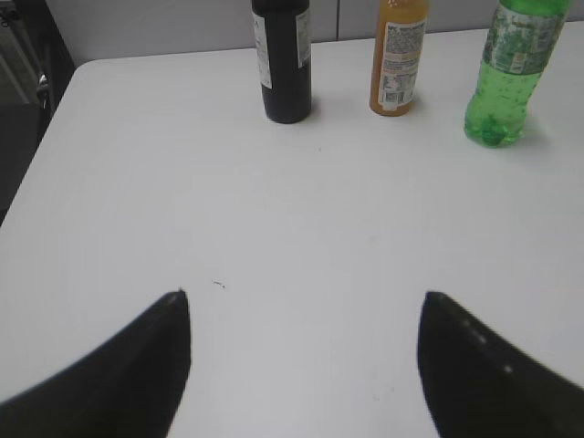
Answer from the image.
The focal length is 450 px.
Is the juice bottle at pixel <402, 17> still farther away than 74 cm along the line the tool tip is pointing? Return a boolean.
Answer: False
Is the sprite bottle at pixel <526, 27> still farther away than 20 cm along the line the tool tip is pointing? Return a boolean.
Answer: True
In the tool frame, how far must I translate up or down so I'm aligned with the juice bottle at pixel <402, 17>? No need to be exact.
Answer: 9 cm up.
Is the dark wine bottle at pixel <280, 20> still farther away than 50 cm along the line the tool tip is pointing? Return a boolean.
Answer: False
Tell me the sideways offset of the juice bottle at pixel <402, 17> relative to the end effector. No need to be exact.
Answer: 10 cm to the right.
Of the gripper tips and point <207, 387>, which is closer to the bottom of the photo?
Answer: Point <207, 387>.
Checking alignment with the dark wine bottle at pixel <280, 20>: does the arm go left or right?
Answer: Left.
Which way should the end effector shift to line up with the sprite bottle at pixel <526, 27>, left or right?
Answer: Right.
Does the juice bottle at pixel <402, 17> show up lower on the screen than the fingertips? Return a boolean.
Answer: False.
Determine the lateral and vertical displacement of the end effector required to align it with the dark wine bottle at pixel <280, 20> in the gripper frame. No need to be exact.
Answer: 2 cm to the left, then 9 cm up.
